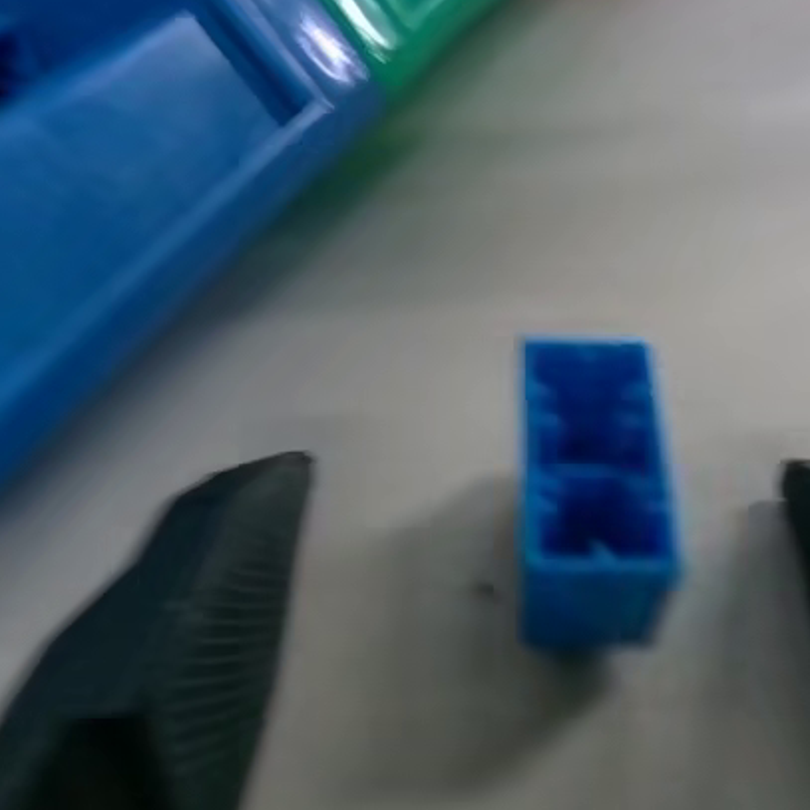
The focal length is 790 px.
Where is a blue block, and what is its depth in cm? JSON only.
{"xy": [598, 502], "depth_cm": 8.9}
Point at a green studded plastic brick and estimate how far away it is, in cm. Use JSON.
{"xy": [403, 4], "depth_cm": 12.9}
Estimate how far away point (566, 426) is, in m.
0.099
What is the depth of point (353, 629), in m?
0.099
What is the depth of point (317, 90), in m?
0.115
